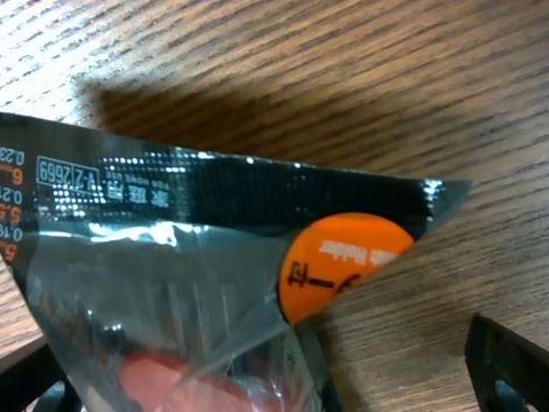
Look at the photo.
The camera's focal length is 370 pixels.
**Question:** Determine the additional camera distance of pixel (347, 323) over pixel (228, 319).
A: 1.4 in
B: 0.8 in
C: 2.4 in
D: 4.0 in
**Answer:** A: 1.4 in

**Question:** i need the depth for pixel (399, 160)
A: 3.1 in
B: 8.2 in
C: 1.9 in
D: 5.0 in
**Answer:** A: 3.1 in

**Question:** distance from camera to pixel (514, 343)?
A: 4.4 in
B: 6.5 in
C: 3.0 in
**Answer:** C: 3.0 in

